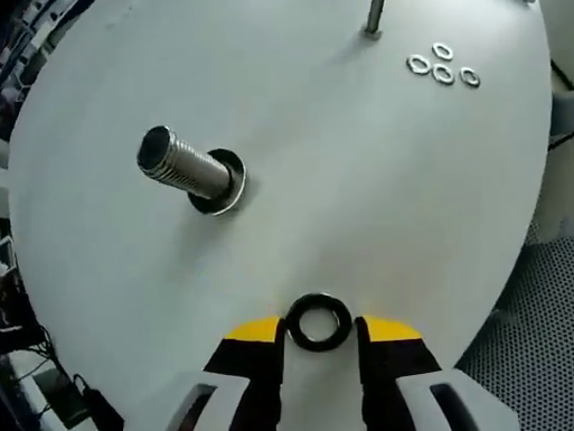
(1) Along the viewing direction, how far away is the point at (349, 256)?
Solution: About 12.0 centimetres.
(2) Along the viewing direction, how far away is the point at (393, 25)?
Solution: About 13.1 centimetres.
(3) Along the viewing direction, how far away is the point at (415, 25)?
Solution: About 12.8 centimetres.
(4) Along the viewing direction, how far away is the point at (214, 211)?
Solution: About 11.9 centimetres.
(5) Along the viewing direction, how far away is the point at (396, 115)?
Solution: About 12.3 centimetres.
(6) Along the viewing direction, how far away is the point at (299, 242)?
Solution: About 12.5 centimetres.
